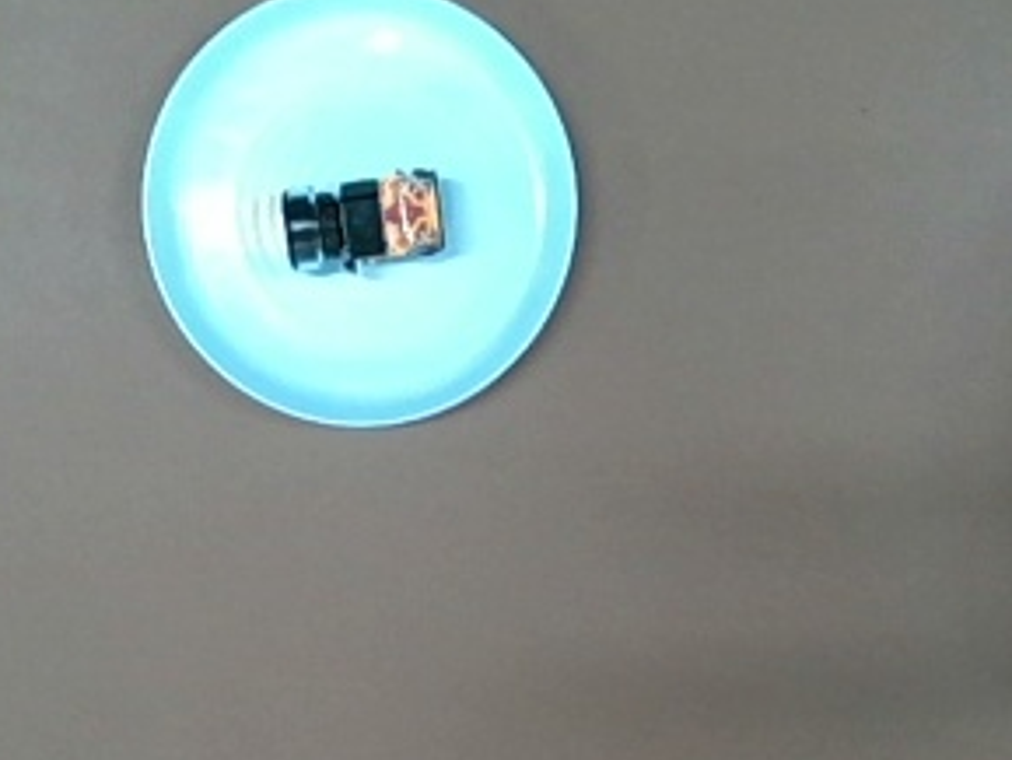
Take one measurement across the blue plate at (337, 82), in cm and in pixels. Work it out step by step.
Physical size: about 18.5 cm
Edge pixels: (145, 204), (576, 204)
Size in the image = 576 - 145 = 431 px
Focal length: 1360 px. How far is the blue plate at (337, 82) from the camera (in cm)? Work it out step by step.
Depth = focal length * physical size / size in the image = 1360 * 18.5 / 431 = 58.4 cm
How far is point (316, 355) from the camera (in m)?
0.60
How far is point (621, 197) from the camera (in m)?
0.60
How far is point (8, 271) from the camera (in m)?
0.60
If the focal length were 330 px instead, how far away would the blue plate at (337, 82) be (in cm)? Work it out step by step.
Depth = focal length * physical size / size in the image = 330 * 18.5 / 431 = 14.2 cm
